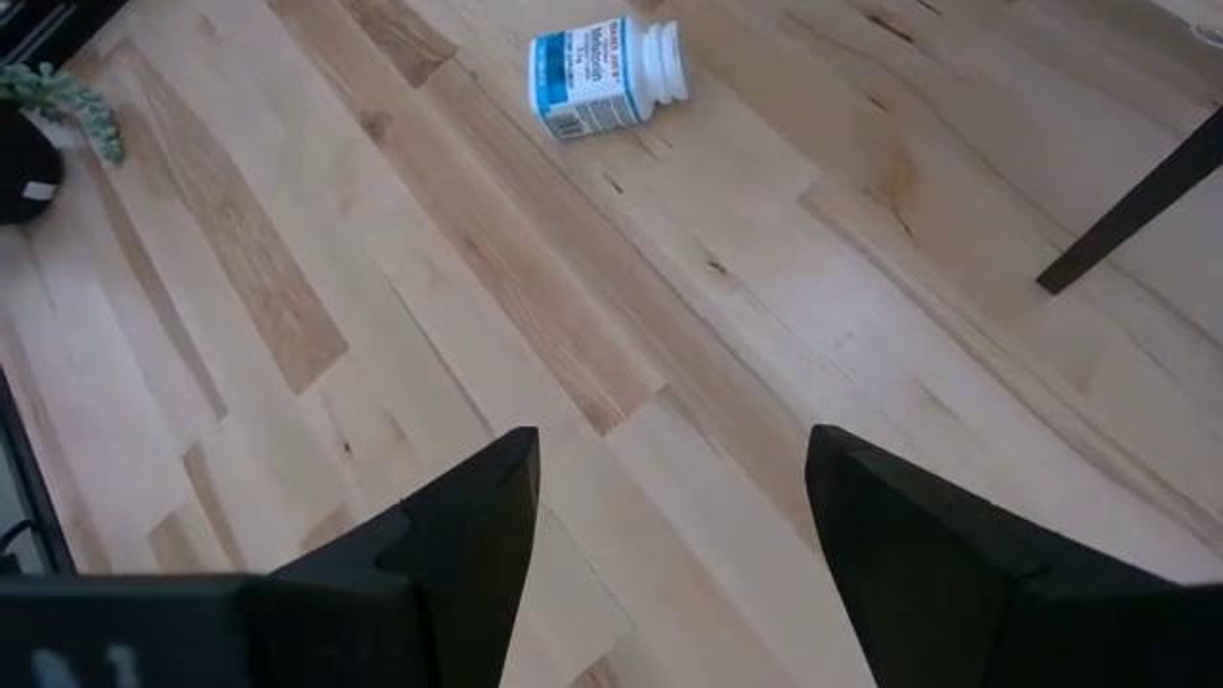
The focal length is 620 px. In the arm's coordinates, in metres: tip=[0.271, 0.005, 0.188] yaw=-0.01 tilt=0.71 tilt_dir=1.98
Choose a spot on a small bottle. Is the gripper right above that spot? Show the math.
Small bottle: at (604, 65)
Going straight down, the gripper lands at: (784, 502)
Error right in the image ~ -0.072 m
Error up in the image ~ 0.220 m
Image right, in the arm's axes = (cos(yaw), sin(yaw)) = (cos(-0.01), sin(-0.01)) = (1.000, -0.010)
Image up, in the arm's axes = (-sin(yaw), cos(yaw)) = (0.010, 1.000)
Move = error right * image right + error up * image up = -0.072 * (1.000, -0.010) + 0.220 * (0.010, 1.000) = (-0.070, 0.221) m
Goal = tip + move = (0.271, 0.005) + (-0.070, 0.221) = (0.201, 0.226) m
Length of the move = sqrt((-0.070)**2 + 0.221**2) = 0.232 m
Lined up (within 0.02 m)? 0.232 >= 0.02, so no
